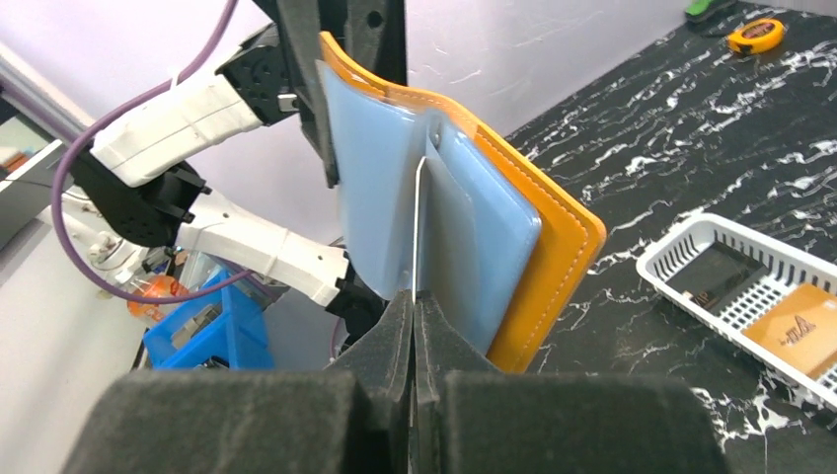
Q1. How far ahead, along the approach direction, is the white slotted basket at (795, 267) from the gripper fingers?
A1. 0.150 metres from the fingertips.

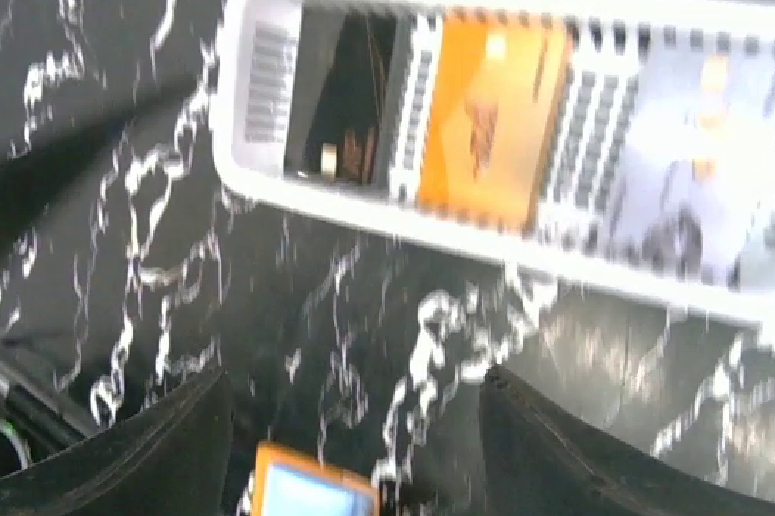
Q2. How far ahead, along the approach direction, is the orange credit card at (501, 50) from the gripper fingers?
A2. 0.177 metres from the fingertips.

